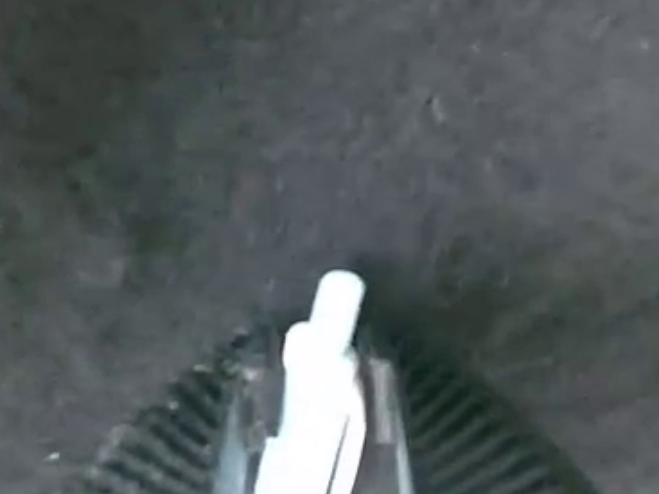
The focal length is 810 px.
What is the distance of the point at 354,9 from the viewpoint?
3.81 inches

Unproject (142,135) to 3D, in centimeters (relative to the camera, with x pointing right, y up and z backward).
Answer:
(-2.4, 1.5, -10.8)

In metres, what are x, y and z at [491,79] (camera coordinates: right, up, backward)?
(0.020, 0.021, -0.099)

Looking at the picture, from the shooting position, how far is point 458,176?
106 mm

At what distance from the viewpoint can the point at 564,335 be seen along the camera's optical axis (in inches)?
4.58

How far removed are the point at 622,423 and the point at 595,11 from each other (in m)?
0.063

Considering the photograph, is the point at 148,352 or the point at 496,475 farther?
the point at 148,352

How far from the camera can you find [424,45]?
0.098 meters

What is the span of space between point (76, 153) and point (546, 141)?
0.202ft

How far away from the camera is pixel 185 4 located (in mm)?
98

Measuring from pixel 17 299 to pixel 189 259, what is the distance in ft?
0.091

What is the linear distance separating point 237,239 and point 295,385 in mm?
24

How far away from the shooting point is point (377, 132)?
10.4cm

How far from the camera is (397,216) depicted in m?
0.110

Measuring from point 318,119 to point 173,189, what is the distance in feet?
0.074

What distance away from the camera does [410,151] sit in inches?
4.13

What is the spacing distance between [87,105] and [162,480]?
1.89 inches

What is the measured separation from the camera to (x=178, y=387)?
0.113 m

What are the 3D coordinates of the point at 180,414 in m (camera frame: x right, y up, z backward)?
(-0.020, -0.022, -0.108)

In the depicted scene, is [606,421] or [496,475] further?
[606,421]
